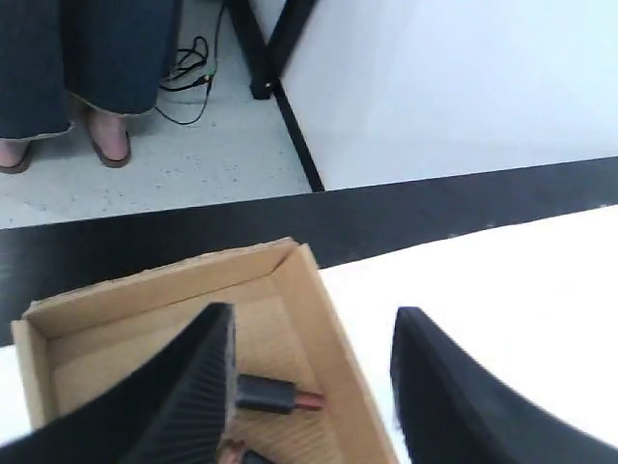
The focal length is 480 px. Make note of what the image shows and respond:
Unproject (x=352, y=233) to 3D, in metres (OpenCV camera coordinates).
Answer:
(0.033, 0.017, 0.362)

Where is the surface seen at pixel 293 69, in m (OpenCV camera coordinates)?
(-0.047, -0.402, 1.353)

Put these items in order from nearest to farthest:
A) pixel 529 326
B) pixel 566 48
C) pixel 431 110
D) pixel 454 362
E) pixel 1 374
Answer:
pixel 454 362, pixel 1 374, pixel 529 326, pixel 566 48, pixel 431 110

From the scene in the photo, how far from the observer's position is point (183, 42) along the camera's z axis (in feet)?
4.547

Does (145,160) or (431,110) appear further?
(145,160)

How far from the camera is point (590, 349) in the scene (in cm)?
39.7

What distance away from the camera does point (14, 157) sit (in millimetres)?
988

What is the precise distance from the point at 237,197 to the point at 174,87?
1.173 ft

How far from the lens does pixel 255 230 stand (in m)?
0.332

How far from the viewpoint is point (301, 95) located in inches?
52.14

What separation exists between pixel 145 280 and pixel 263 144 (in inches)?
42.69

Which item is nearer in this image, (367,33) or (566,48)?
(566,48)

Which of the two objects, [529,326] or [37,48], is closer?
[529,326]

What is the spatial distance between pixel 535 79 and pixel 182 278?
0.672 metres

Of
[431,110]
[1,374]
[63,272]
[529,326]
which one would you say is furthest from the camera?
[431,110]

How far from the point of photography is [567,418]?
1.161 ft

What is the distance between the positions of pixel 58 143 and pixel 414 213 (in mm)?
961

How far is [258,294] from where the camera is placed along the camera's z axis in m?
0.305

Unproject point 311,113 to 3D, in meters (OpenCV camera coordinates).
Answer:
(0.004, -0.264, 1.290)

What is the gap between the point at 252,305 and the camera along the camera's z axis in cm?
30.0

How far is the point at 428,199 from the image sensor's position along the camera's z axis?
1.353ft

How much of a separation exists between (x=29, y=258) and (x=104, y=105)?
0.749 metres

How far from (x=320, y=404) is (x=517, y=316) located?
0.639 feet
